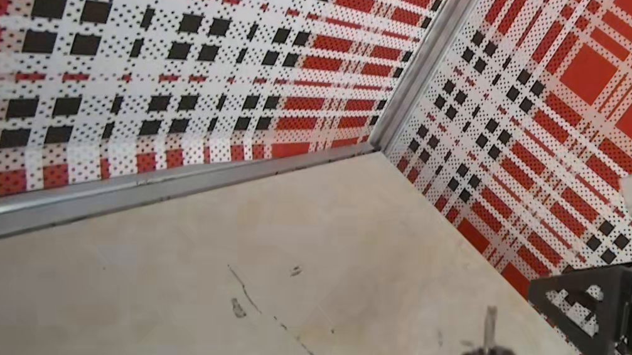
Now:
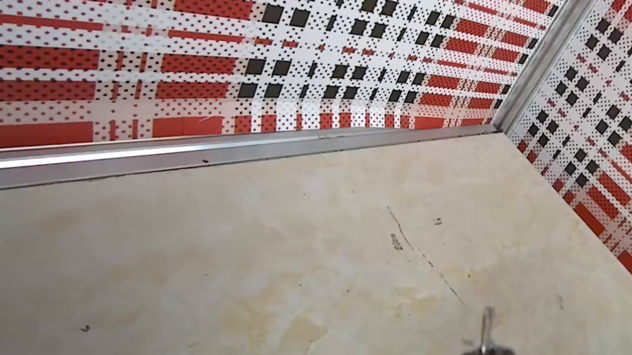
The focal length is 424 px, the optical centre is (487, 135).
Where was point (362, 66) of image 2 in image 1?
[191, 94]
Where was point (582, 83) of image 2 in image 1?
[461, 97]
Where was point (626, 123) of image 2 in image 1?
[504, 136]
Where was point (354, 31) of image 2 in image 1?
[174, 55]
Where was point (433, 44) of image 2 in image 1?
[286, 63]
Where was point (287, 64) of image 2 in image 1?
[75, 102]
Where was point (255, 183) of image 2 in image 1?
[25, 265]
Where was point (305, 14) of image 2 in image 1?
[94, 39]
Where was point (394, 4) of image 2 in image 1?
[226, 23]
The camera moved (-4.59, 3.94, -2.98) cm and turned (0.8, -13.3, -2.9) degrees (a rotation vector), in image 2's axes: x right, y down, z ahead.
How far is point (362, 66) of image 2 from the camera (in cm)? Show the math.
Same point in image 1: (191, 94)
Lens distortion: small
Corrected for the turn = (191, 94) rotated by (-0.8, 13.3, 2.9) degrees = (321, 94)
Shift in x = 321 - 362 = -41 px
Pixels from centre = 321 - 487 = -166 px
Depth = (focal length * move right - pixels from centre * move ahead) / shift = (424 * (-4.59) - (-166) * (-2.98)) / (-41) = (-1946.16 - 494.68) / (-41) = -2440.84 / (-41) = 59.5 cm
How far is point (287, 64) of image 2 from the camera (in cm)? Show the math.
Same point in image 1: (75, 102)
Lens distortion: small
Corrected for the turn = (75, 102) rotated by (-0.8, 13.3, 2.9) degrees = (235, 98)
Shift in x = 235 - 287 = -52 px
Pixels from centre = 235 - 487 = -252 px
Depth = (focal length * move right - pixels from centre * move ahead) / shift = (424 * (-4.59) - (-252) * (-2.98)) / (-52) = (-1946.16 - 750.96) / (-52) = -2697.12 / (-52) = 51.9 cm
